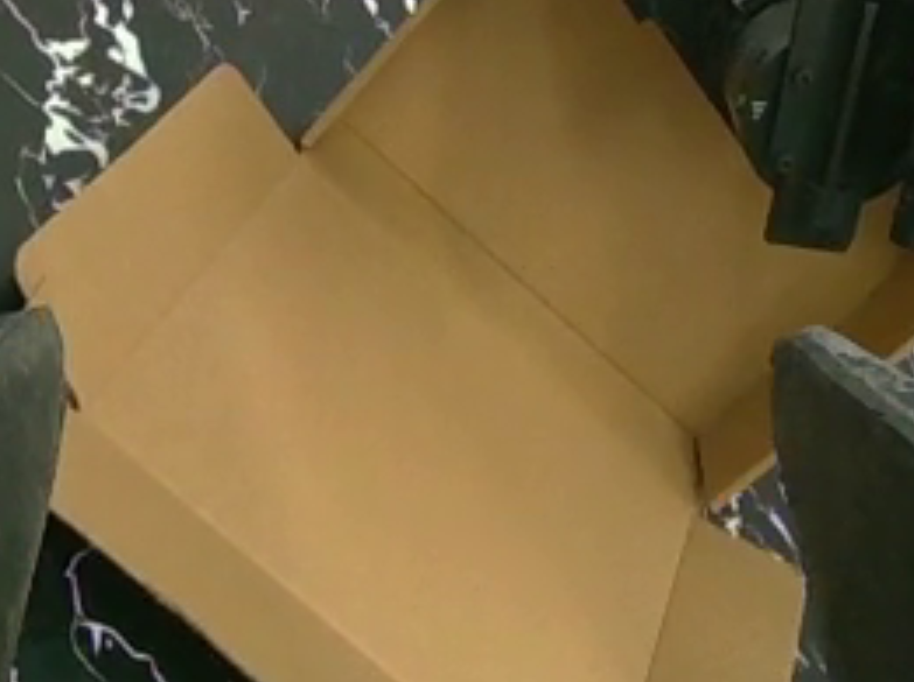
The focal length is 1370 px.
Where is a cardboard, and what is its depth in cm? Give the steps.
Pixel: (425, 375)
Endpoints: (210, 77), (794, 661)
Size in the image = sqrt((794 - 210)^2 + (661 - 77)^2) = 826 px
Real size: about 35.2 cm
Distance from the camera = focal length * real size / size in the image = 1370 * 35.2 / 826 = 58.4 cm
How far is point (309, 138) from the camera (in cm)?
63.6
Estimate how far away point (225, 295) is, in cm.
55.0
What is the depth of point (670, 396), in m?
0.688
